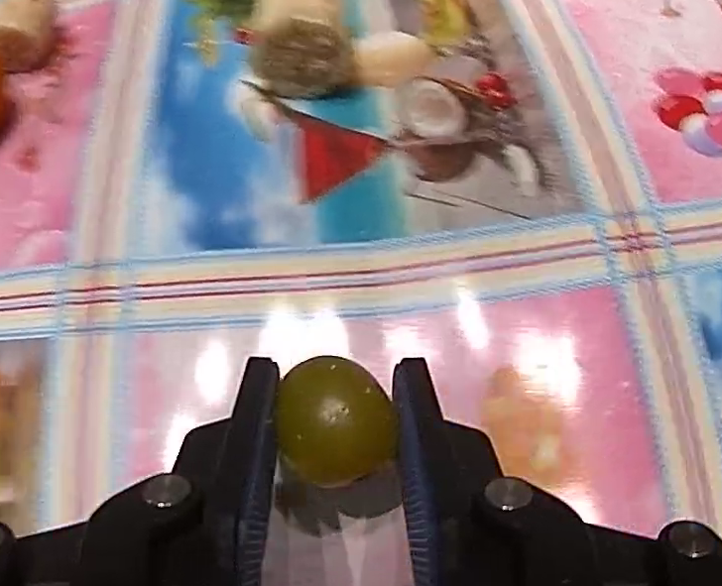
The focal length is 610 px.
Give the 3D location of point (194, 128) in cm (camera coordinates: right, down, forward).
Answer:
(-5.2, -5.1, 18.1)

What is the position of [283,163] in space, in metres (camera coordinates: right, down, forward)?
(-0.023, -0.038, 0.174)

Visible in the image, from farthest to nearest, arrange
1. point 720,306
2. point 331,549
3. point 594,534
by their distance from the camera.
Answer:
point 720,306
point 331,549
point 594,534

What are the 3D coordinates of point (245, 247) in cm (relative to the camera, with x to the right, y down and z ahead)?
(-3.1, -1.2, 16.2)

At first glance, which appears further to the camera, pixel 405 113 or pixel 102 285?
pixel 405 113

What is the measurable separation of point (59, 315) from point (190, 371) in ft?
0.141

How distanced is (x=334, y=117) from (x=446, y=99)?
0.118ft

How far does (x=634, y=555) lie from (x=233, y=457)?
59mm

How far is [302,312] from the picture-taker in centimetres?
15.4

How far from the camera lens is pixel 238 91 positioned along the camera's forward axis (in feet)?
0.614

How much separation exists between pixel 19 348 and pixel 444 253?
0.119 metres

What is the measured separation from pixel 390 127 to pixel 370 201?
28mm

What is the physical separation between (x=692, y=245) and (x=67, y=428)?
0.177 m

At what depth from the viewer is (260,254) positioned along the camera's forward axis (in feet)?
0.529

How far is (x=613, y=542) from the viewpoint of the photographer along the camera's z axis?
0.241 feet

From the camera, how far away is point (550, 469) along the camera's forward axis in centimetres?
13.5

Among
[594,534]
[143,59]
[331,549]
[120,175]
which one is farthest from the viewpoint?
[143,59]

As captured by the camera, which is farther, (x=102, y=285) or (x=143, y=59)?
(x=143, y=59)

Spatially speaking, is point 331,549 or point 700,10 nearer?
point 331,549

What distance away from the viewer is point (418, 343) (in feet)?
0.492

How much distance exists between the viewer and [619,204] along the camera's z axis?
0.540 feet

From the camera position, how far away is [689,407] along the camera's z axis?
139mm

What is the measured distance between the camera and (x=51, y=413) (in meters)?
0.142
